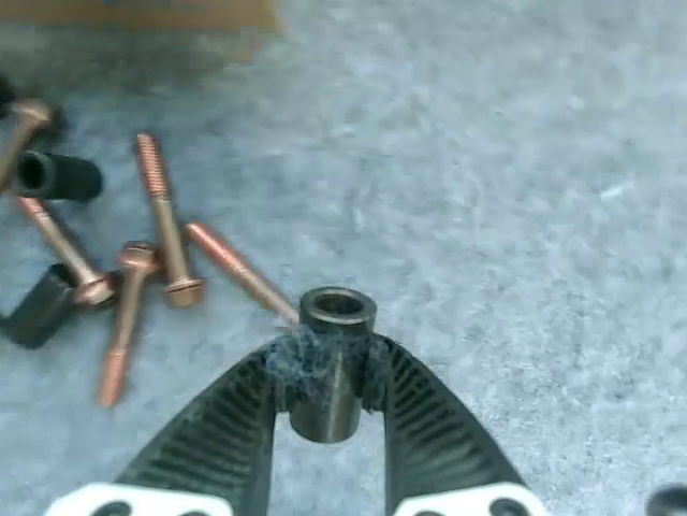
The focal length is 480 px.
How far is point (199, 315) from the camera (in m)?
0.210
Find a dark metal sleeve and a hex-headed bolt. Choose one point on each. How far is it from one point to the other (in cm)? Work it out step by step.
Dark metal sleeve: pixel (46, 176), depth ~ 17.9 cm
Hex-headed bolt: pixel (97, 290), depth ~ 20.1 cm
Gap in the image plane ~ 4.4 cm
Depth gap = 20.1 - 17.9 = 2.2 cm
Distance = sqrt(gap in the image plane**2 + depth gap**2) = sqrt(4.4**2 + 2.2**2) = 4.9 cm
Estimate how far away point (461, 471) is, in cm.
8.3
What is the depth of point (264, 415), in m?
0.098
